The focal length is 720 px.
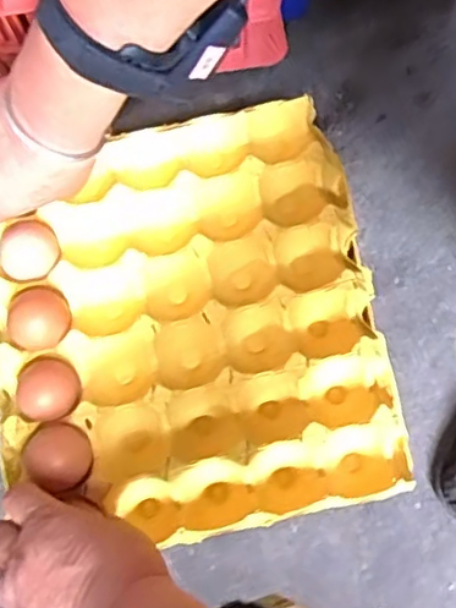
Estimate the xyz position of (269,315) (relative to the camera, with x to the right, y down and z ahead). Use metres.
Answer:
(0.031, 0.008, 0.536)

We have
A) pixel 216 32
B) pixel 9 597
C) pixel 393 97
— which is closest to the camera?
pixel 216 32

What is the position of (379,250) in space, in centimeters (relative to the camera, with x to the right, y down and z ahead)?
(14.5, -5.2, 67.9)

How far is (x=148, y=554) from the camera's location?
40.5cm

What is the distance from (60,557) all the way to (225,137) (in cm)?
31.8

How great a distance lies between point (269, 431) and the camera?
1.791ft

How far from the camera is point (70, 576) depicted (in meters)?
0.40

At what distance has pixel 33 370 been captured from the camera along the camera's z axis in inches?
20.18

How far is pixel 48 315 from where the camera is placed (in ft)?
1.69

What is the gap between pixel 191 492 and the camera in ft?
1.71

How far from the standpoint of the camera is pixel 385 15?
718 millimetres

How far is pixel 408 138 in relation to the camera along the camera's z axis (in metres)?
0.69

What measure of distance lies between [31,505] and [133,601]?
10.0 cm

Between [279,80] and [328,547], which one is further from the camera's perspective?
[279,80]

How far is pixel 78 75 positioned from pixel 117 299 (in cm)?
22.2

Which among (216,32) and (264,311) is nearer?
(216,32)

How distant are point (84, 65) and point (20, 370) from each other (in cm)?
25.1

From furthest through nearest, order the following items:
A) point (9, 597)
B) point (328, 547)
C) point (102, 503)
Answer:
point (328, 547) → point (102, 503) → point (9, 597)

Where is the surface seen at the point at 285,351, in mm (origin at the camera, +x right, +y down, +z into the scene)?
(45, 36, 559)

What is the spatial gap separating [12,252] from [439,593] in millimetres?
455

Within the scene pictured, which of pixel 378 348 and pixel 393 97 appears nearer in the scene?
pixel 378 348

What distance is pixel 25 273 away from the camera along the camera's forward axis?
1.749 ft

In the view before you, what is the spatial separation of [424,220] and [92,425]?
37.0 centimetres
